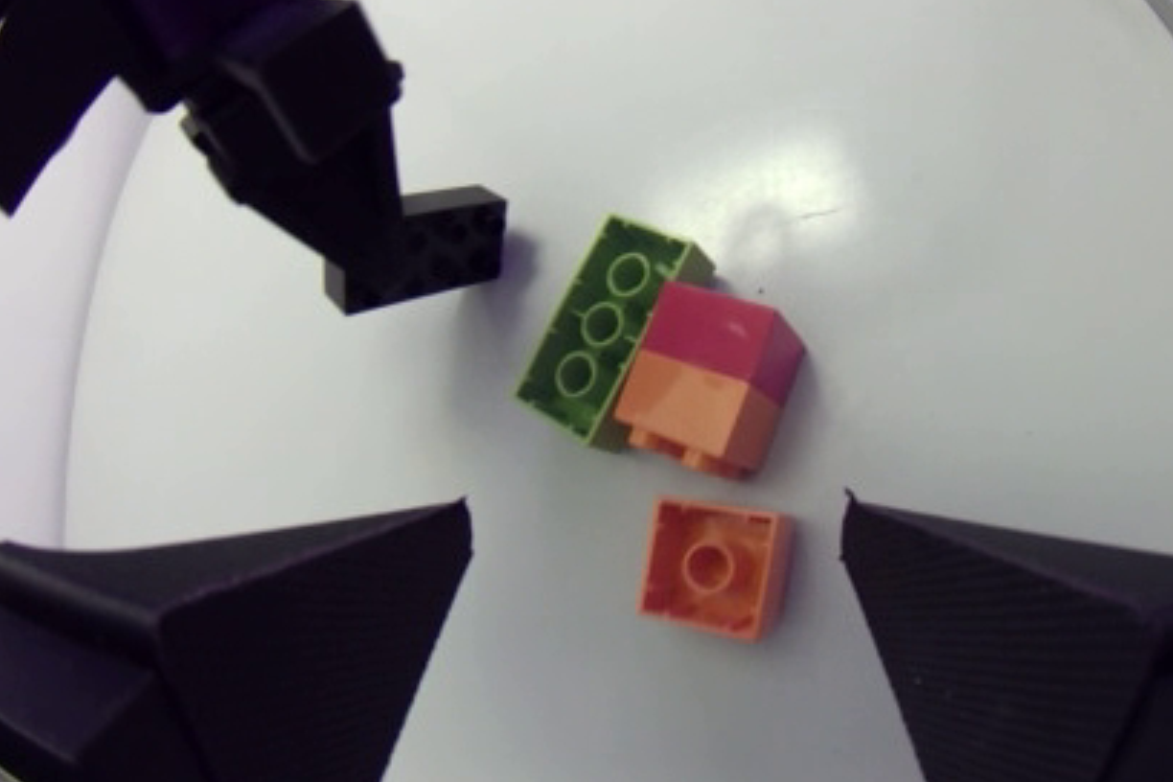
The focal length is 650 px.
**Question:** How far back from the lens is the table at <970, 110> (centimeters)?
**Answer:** 17.4 cm

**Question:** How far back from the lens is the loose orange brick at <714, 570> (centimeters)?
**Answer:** 15.5 cm

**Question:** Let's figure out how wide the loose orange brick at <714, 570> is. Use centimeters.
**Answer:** 3.6 cm

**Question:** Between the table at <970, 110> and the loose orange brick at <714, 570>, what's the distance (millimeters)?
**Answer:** 153 mm

